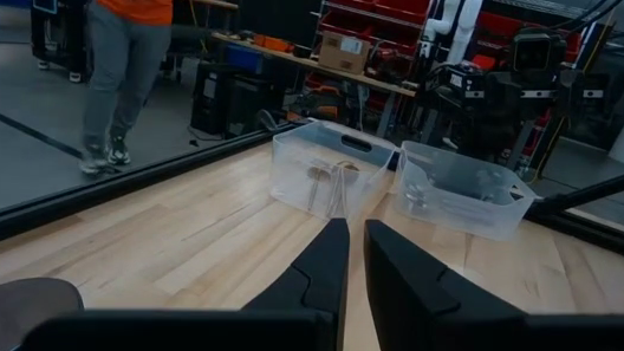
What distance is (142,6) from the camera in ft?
6.01

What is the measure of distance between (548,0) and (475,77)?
447.1 cm

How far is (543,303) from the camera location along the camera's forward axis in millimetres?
438

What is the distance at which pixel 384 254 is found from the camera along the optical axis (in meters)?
0.08

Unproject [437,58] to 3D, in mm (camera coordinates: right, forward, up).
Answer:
(845, 2529, 784)

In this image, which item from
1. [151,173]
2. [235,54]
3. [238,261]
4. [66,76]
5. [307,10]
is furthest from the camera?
[307,10]

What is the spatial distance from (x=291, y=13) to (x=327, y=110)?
88.11 inches

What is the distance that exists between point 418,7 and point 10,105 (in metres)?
3.59

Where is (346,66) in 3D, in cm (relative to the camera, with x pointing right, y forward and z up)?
(26.0, 282.6, 80.5)

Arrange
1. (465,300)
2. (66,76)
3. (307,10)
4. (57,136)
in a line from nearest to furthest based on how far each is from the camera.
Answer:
(465,300), (57,136), (66,76), (307,10)

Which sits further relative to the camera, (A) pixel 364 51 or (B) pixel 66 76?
(B) pixel 66 76

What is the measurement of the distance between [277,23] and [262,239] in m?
4.53

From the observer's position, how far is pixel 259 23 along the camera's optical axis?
4627mm

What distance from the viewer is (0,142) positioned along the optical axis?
2.27m

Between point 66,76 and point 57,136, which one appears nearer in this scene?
point 57,136

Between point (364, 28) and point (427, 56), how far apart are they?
5.436 feet

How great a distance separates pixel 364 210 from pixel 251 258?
217 mm

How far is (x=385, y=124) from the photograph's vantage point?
3039 millimetres

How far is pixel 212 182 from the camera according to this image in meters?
0.53

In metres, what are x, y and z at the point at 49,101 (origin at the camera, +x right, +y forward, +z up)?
(-2.057, 3.038, 0.583)

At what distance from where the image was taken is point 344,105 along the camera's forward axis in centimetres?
296.4

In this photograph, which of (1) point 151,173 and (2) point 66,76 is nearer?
(1) point 151,173

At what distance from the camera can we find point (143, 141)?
2.75 meters
